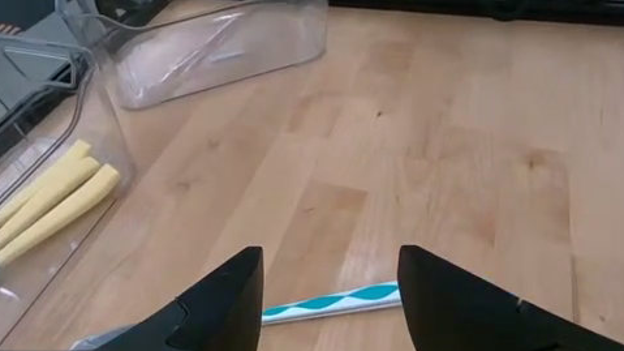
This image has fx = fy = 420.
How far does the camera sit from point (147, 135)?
The camera is 39.9 centimetres from point (147, 135).
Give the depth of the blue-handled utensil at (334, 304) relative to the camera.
Around 25.6 centimetres.
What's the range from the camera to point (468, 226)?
It's roughly 29.9 centimetres from the lens.
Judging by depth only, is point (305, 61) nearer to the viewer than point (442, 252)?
No.
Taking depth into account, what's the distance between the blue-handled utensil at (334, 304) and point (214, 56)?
Close to 27.5 centimetres.
